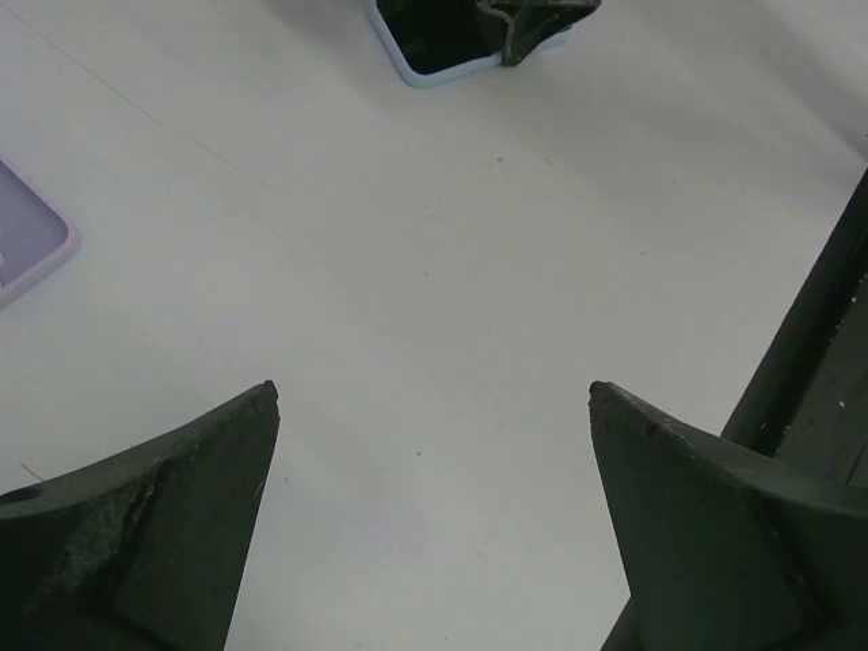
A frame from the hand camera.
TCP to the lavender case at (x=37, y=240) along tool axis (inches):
5.7
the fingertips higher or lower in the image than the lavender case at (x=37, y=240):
lower
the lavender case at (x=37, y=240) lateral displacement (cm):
22.2 to the left
